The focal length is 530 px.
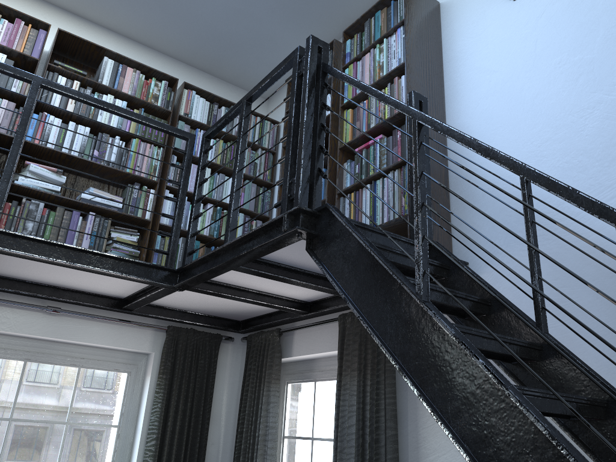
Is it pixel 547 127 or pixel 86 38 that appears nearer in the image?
pixel 547 127

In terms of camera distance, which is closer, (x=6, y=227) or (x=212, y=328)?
(x=6, y=227)

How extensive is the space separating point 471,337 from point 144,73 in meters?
3.21

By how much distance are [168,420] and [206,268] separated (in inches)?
54.1

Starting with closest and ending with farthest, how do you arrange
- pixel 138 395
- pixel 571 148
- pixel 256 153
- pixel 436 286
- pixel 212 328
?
pixel 436 286 → pixel 571 148 → pixel 138 395 → pixel 212 328 → pixel 256 153

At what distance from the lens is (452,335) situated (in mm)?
1325

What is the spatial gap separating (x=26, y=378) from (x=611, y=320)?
10.3 ft

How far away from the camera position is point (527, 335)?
70.6 inches

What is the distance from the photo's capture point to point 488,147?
1402 millimetres

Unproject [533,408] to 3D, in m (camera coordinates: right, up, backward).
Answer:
(0.48, -0.42, -1.13)

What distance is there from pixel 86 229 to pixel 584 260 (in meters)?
2.72

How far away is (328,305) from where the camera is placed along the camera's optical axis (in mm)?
3142

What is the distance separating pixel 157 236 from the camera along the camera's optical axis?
3.54 m

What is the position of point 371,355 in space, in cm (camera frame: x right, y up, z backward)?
(31, -72, -263)

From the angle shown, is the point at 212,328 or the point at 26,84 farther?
the point at 212,328

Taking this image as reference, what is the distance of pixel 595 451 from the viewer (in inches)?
59.9

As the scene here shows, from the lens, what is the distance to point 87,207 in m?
3.36

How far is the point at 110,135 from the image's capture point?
3.66 m

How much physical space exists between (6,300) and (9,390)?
553 mm

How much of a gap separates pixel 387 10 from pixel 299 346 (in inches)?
83.1

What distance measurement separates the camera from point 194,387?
3.56 metres

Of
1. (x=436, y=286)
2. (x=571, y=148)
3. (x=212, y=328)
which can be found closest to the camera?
(x=436, y=286)

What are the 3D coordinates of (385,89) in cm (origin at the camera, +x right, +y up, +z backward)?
(42, 65, -291)
